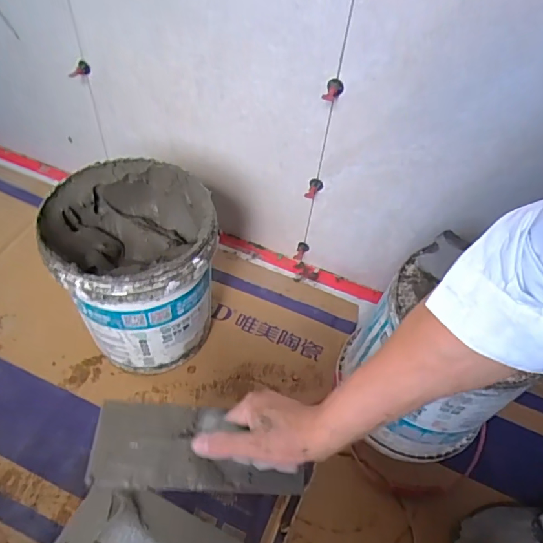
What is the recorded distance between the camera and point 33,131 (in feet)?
4.30

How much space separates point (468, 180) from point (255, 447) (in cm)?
67.5

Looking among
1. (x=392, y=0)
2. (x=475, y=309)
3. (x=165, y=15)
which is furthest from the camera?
(x=165, y=15)

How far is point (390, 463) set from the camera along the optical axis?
92.8 centimetres

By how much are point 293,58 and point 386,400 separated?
68.3 centimetres

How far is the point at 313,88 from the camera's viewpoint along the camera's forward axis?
0.90 metres

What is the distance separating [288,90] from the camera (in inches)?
36.16

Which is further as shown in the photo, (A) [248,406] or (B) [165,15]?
(B) [165,15]

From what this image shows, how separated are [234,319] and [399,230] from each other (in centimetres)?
44.6

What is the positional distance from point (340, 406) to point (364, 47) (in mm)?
619

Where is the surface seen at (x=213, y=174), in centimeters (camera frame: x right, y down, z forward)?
(-14.5, -24.2, 115.3)

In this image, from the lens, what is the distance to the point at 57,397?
3.251 ft

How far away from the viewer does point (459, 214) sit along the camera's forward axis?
0.95m

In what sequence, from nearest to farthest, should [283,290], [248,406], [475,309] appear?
[475,309] → [248,406] → [283,290]

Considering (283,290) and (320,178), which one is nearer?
(320,178)

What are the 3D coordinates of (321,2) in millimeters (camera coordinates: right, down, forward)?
(85, -453, 777)

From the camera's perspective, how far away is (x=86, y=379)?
1.02 m

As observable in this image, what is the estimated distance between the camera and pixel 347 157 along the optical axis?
958mm

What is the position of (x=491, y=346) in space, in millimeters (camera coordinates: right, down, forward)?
(180, 61, 373)

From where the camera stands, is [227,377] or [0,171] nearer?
[227,377]

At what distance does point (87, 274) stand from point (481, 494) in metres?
0.86

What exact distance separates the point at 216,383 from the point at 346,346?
0.993 feet

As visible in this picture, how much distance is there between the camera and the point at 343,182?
101.0 centimetres
